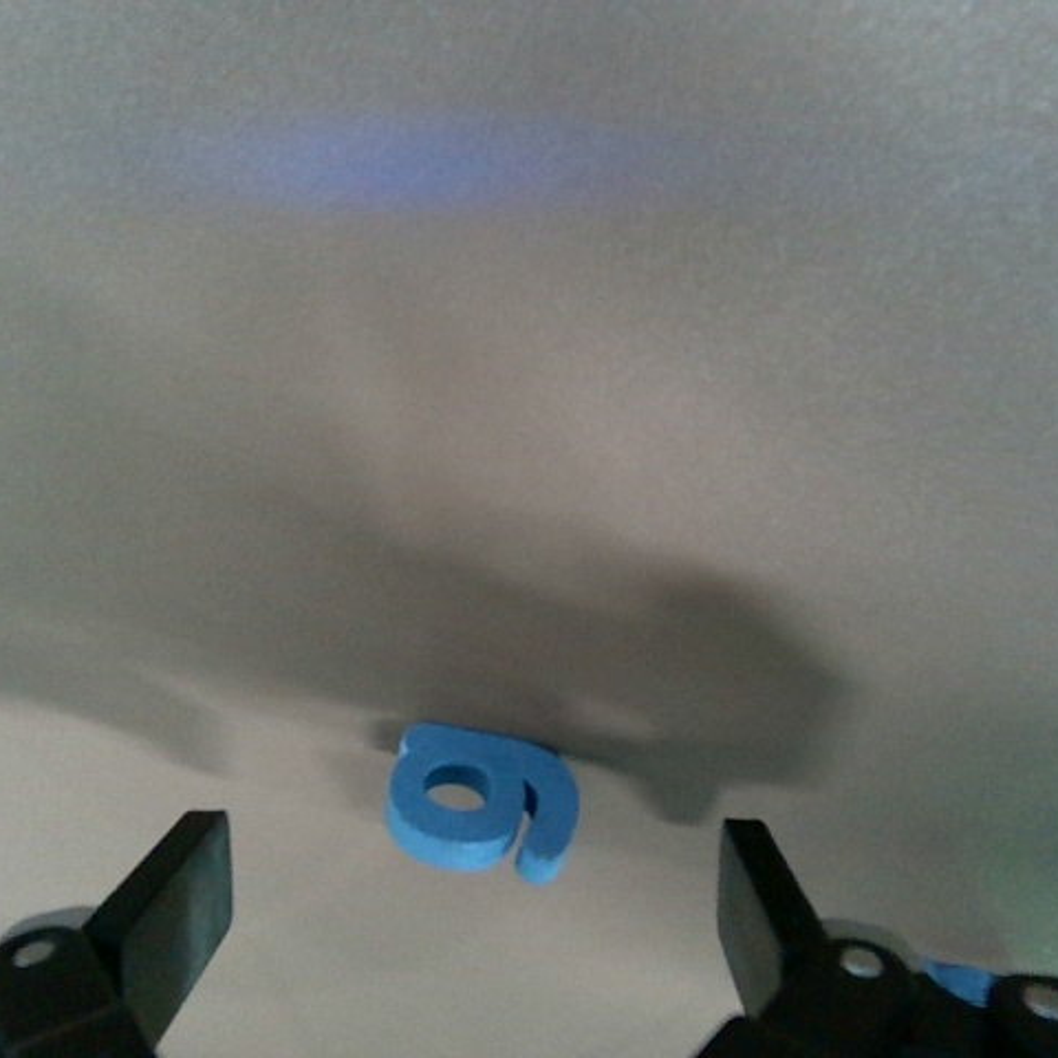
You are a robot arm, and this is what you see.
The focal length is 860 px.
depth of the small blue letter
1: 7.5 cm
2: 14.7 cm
2
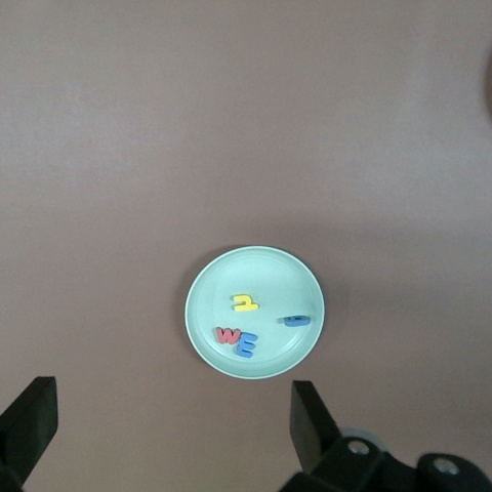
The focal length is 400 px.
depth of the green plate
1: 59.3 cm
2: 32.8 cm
1
